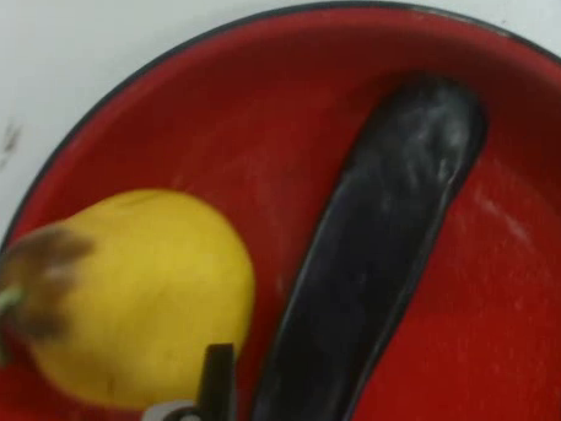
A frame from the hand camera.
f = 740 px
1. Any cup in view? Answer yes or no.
No
2. Where in the image can you see an eggplant?
(382, 247)
3. need distance point (210, 100) to the pear near (136, 296)
Answer in meters. Answer in a sentence.
Taking depth into account, point (210, 100) and the pear near (136, 296) are 0.087 meters apart.
